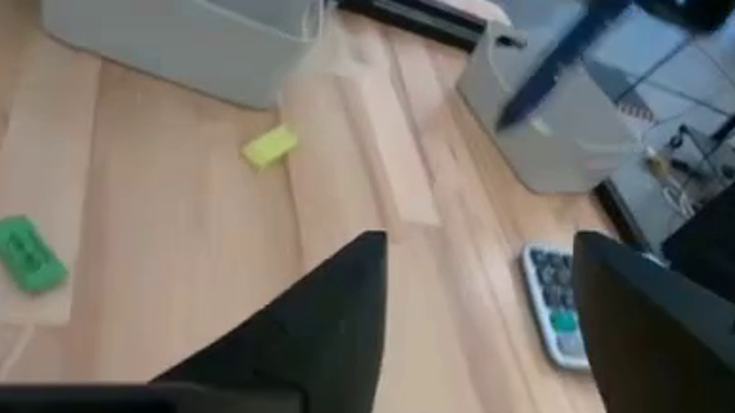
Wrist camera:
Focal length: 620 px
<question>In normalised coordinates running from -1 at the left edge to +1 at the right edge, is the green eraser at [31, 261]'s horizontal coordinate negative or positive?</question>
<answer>negative</answer>
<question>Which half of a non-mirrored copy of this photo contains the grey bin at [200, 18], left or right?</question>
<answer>left</answer>
